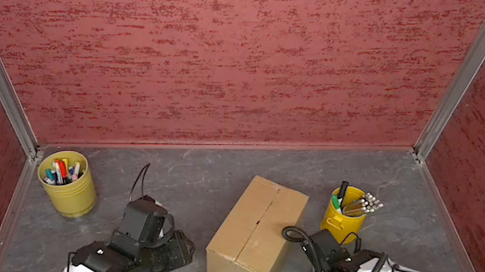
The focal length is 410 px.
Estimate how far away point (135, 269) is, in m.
0.613
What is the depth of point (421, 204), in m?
1.112
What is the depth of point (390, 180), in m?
1.167
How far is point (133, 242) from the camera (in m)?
0.627
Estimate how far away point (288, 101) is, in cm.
113.2
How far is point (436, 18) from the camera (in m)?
0.952
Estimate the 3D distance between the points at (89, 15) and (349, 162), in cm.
80.6
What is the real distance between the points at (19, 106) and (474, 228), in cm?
125.8
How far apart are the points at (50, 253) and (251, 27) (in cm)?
72.9
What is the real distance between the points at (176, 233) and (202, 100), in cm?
50.6
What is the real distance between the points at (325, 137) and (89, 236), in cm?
74.3
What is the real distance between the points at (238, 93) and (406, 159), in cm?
54.1
